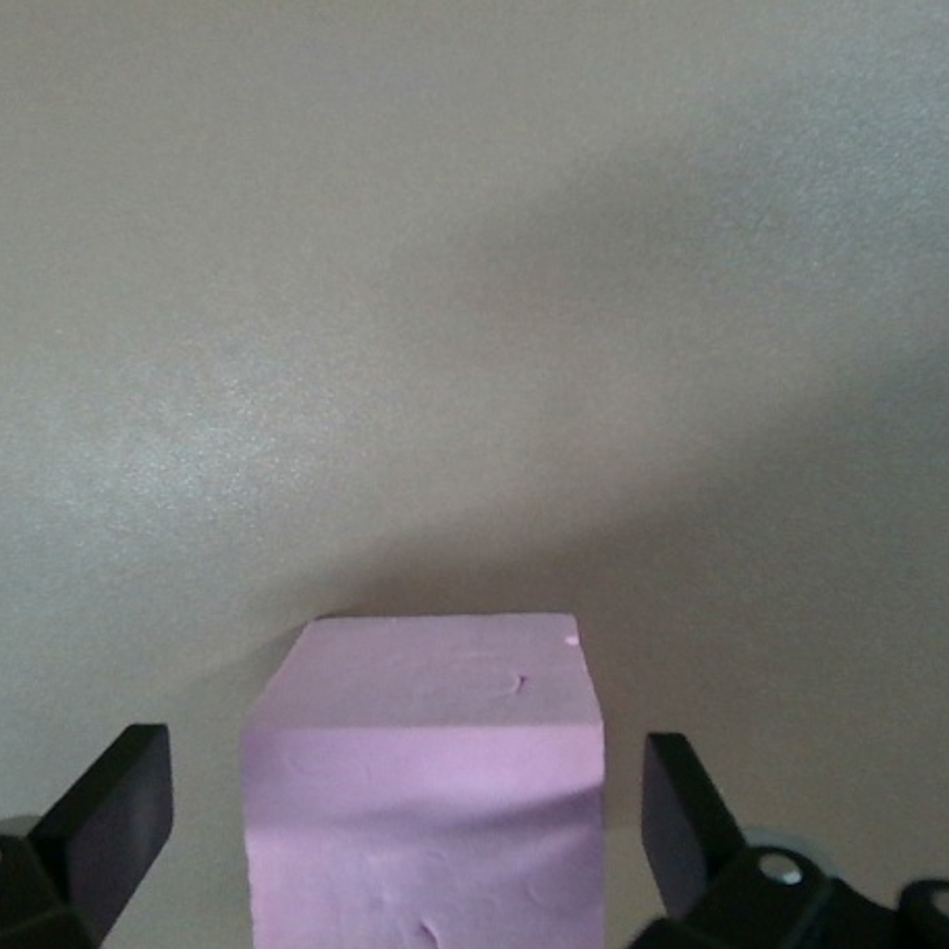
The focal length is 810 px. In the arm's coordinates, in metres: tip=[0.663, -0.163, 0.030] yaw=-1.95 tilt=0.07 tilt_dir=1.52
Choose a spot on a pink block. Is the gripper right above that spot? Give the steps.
Pink block: at (422, 752)
Spot straight below the gripper: (408, 774)
Offset right in the image: about 0.006 m
Offset up in the image: about 0.017 m
Image right, in the arm's axes = (cos(yaw), sin(yaw)) = (cos(-1.95), sin(-1.95)) = (-0.370, -0.929)
Image up, in the arm's axes = (-sin(yaw), cos(yaw)) = (0.929, -0.370)
Move = offset right * image right + offset up * image up = 0.006 * (-0.370, -0.929) + 0.017 * (0.929, -0.370) = (0.014, -0.012) m
New position = tip + move = (0.663, -0.163) + (0.014, -0.012) = (0.677, -0.175) m
Distance to move = sqrt(0.014^2 + (-0.012)^2) = 0.018 m
Lined up (within 0.02 m)? 0.018 < 0.02, so yes
